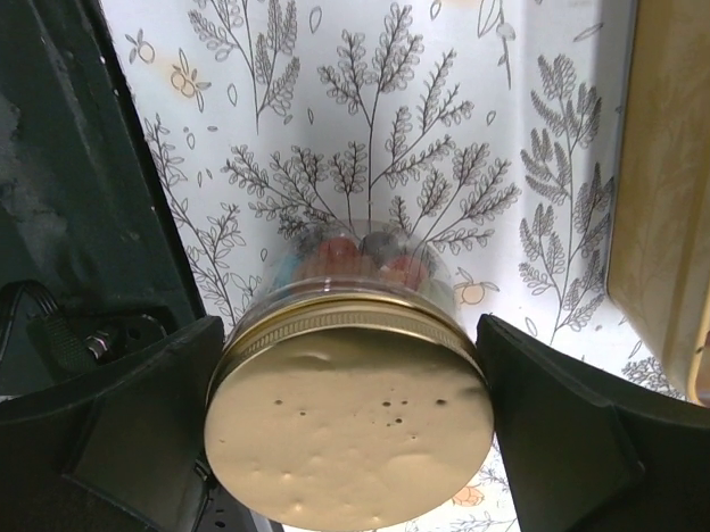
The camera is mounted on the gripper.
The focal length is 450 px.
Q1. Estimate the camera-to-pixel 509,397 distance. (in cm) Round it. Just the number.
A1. 12

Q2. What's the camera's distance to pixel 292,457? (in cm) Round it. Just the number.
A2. 12

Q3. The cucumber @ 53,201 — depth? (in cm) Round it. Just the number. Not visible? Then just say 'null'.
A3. null

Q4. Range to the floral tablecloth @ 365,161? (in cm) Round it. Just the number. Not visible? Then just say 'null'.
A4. 16

